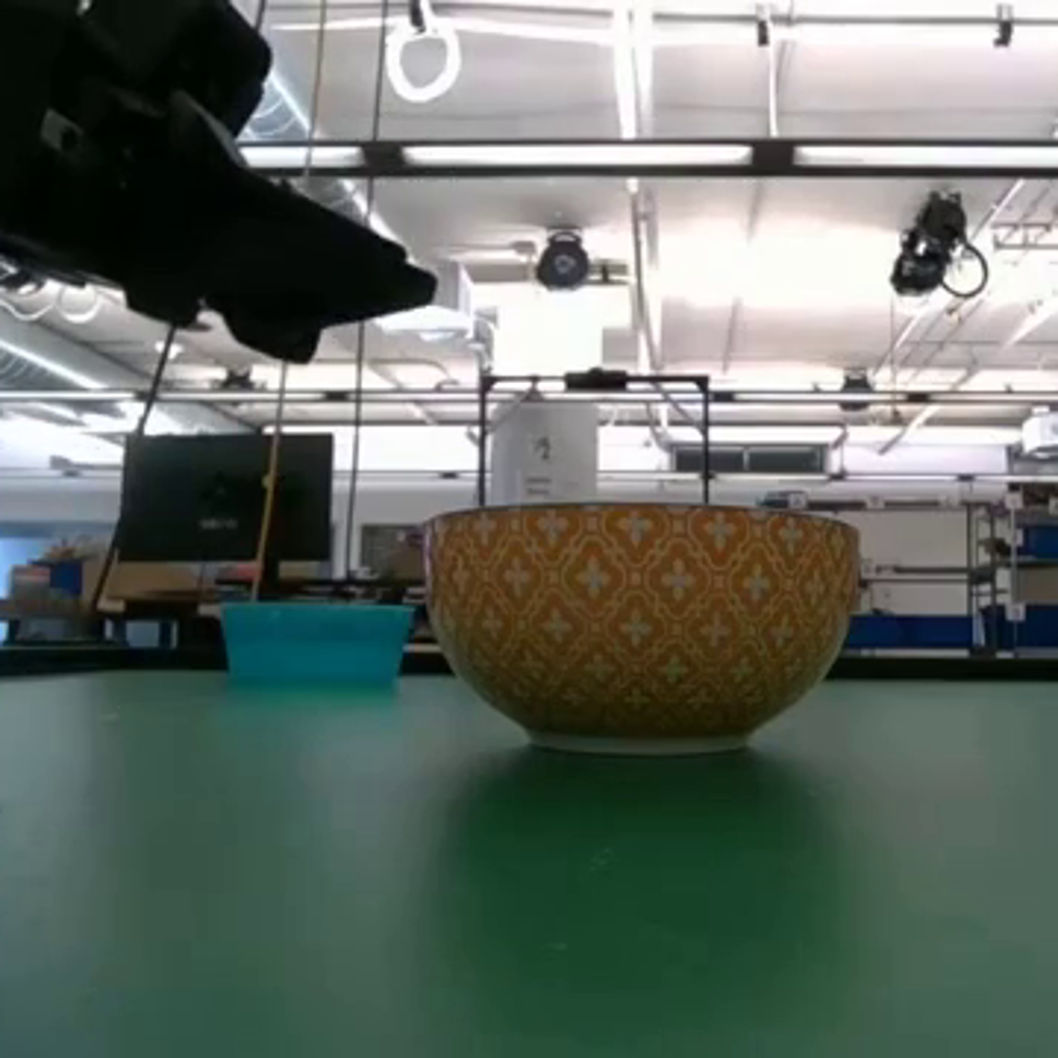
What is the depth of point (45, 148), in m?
0.27
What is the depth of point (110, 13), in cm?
31.7
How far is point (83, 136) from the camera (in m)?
0.27
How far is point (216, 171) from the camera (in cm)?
30.1
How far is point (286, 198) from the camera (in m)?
0.30
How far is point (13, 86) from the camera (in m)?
0.24
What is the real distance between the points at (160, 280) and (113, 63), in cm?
6.1
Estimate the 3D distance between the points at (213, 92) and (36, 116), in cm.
11.2
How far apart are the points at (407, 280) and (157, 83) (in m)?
0.10
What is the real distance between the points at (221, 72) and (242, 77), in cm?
1.1
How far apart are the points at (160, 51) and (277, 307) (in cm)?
8.8
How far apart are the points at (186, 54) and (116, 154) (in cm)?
6.6
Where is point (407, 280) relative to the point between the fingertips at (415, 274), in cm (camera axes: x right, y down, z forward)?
-0.7, -0.2, 1.5
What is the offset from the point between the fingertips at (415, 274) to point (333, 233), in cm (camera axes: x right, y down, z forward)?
-2.1, -0.7, -2.2
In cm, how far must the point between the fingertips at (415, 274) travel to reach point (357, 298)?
3.2
